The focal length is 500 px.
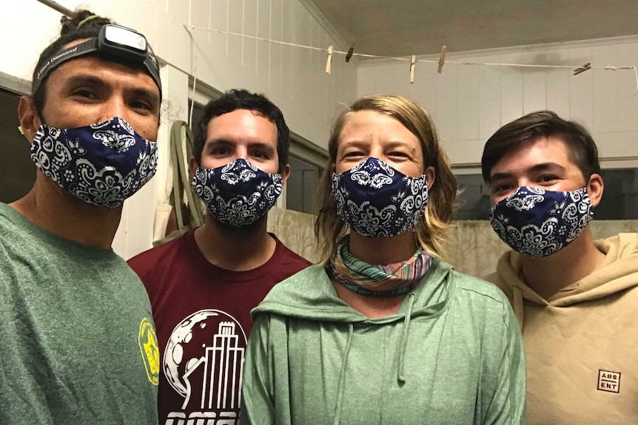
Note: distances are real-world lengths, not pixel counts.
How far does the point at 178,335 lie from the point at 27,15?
2.76 ft

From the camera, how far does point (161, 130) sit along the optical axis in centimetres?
163

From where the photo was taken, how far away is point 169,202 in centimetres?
162

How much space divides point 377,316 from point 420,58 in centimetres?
266

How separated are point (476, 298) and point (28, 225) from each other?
2.74ft

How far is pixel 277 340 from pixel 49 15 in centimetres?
98

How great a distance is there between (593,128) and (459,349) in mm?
2603

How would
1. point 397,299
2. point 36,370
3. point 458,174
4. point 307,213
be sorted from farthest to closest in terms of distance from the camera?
point 458,174, point 307,213, point 397,299, point 36,370

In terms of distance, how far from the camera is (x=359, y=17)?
2.83 m

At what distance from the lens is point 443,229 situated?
116 cm

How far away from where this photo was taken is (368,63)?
3455 millimetres

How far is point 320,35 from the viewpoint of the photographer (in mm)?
2875

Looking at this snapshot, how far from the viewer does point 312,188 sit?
9.80 feet

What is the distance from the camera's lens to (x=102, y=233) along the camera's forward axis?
0.93 meters

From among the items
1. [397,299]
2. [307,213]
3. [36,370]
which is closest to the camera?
[36,370]

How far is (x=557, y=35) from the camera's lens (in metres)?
2.96

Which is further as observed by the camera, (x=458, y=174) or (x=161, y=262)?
(x=458, y=174)

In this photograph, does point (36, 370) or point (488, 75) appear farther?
point (488, 75)

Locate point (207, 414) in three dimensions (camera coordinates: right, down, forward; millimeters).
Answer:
(-254, 460, 1139)

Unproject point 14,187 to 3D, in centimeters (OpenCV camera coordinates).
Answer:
(-76, -6, 124)

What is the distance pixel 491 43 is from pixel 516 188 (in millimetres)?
2191

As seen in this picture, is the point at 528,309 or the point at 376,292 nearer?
the point at 376,292

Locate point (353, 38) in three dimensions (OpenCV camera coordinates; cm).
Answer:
(21, -109, 311)
